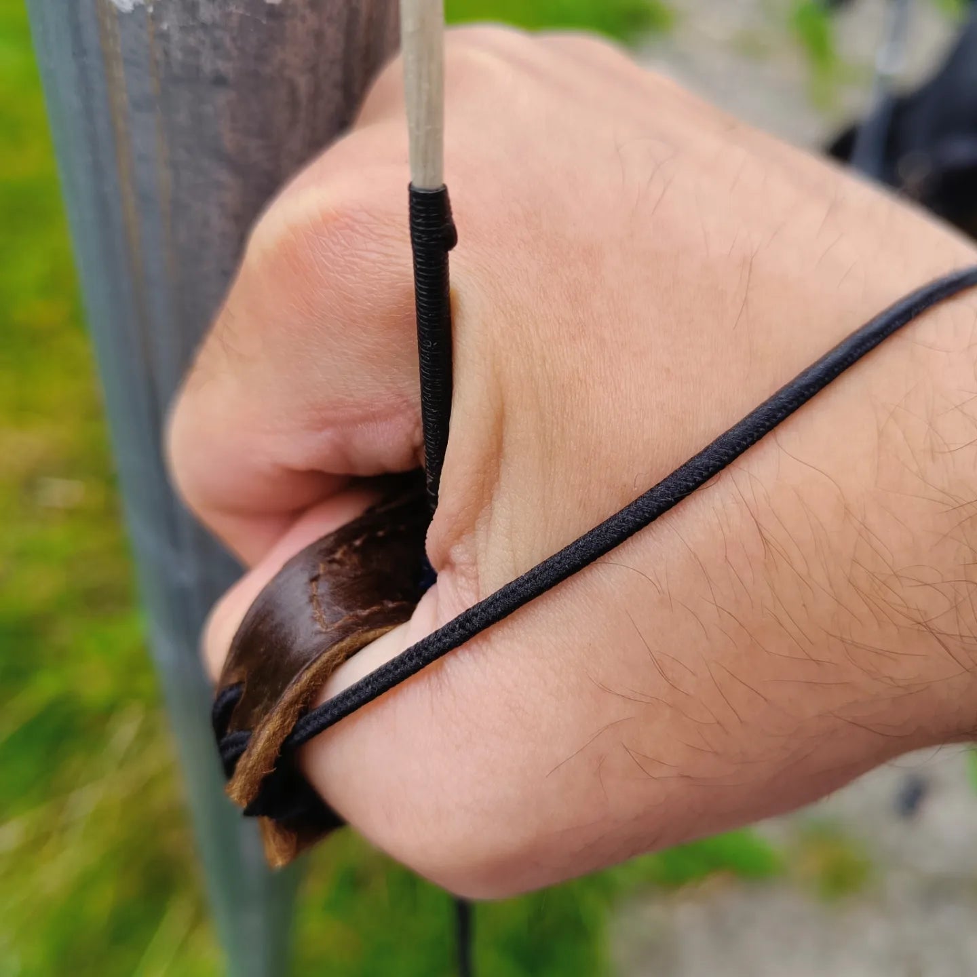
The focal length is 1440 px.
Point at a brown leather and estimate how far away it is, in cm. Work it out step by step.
Location: (319, 637)
Opposite edges: (237, 801), (410, 476)
Span in the image = √((410 - 237)² + (801 - 476)²) = 368 px
True span ≈ 5.5 cm
Distance = focal length · true span / span in the image = 1440 · 5.5 / 368 = 21.5 cm
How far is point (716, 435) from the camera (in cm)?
19.8
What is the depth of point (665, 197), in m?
0.211
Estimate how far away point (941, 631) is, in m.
0.200
